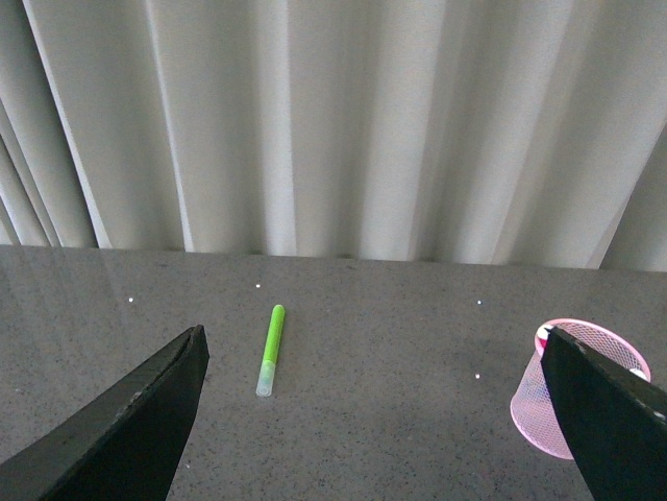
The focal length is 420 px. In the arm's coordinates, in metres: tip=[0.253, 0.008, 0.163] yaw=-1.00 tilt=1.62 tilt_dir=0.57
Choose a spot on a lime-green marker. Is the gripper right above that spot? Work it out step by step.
Lime-green marker: at (265, 383)
Spot straight below the gripper: below the picture
Offset right in the picture: about -0.072 m
Offset up in the picture: about 0.246 m
Picture right, in the arm's axes = (cos(yaw), sin(yaw)) = (cos(-1.00), sin(-1.00)) = (0.540, -0.841)
Picture up, in the arm's axes = (-sin(yaw), cos(yaw)) = (0.841, 0.540)
Move = offset right * picture right + offset up * picture up = -0.072 * (0.540, -0.841) + 0.246 * (0.841, 0.540) = (0.168, 0.193) m
Target = tip + move = (0.253, 0.008) + (0.168, 0.193) = (0.421, 0.201) m
Distance to move = sqrt(0.168^2 + 0.193^2) = 0.256 m
Lined up (within 0.02 m)? 0.256 >= 0.02, so no
